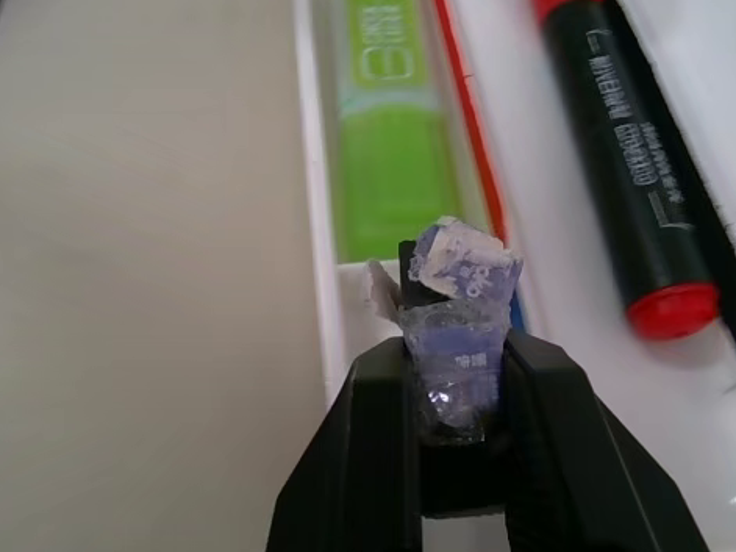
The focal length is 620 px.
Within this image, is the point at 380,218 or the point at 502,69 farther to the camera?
the point at 502,69

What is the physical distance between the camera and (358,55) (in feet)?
0.509

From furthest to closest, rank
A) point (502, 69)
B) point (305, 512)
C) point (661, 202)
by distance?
1. point (502, 69)
2. point (661, 202)
3. point (305, 512)

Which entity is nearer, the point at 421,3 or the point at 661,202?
the point at 661,202

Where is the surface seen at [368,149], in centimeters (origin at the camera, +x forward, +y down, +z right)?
(14.1, -2.9, 0.0)

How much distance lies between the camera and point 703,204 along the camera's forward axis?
0.133 metres

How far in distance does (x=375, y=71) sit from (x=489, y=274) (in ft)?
0.269

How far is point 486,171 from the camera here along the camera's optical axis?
0.486 ft

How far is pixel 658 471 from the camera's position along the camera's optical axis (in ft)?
0.211

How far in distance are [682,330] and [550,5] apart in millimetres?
97

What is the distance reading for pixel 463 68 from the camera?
0.167 metres

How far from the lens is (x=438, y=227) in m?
0.091

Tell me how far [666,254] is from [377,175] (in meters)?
0.064

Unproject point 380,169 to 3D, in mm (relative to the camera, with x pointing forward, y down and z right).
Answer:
(138, -24, 3)

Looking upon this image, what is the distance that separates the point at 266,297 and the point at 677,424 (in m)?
0.093

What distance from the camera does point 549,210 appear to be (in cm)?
15.1

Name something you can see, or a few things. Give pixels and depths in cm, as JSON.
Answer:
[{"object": "small dark block", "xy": [457, 333], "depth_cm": 8.4}]

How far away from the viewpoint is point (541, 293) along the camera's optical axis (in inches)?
5.52
